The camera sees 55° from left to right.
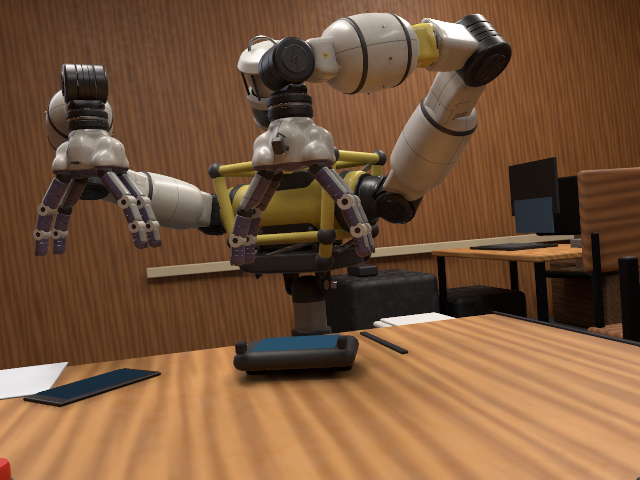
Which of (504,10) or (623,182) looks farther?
(504,10)

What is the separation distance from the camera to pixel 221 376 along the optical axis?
3.738 ft

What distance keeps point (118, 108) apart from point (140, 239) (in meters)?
3.806

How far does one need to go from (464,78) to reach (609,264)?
5.010 ft

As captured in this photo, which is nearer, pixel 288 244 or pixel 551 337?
pixel 551 337

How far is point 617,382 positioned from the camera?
0.912 metres

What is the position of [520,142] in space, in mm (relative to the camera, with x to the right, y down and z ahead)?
(1851, -900, 5626)

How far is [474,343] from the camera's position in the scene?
4.140 feet

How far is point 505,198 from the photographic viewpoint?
558.7 centimetres

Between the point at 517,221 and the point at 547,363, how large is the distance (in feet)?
11.187

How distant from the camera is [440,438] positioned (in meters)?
0.737

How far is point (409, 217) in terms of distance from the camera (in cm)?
170.2

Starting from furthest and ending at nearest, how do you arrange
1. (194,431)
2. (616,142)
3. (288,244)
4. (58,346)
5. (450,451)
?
(616,142) → (58,346) → (288,244) → (194,431) → (450,451)

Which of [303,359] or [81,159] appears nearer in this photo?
[303,359]

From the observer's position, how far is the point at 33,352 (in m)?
4.556

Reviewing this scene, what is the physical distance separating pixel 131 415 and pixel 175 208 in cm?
105.4

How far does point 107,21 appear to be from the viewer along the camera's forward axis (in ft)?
15.369

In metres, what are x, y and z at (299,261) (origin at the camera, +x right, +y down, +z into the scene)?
(-0.061, 0.064, 1.803)

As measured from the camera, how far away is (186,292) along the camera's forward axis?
15.898ft

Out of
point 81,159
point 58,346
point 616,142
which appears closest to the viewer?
point 81,159

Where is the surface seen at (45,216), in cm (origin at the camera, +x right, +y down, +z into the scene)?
(-57.8, -5.0, 128.4)

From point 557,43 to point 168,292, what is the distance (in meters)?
4.207

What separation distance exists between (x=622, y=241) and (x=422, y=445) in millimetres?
2121
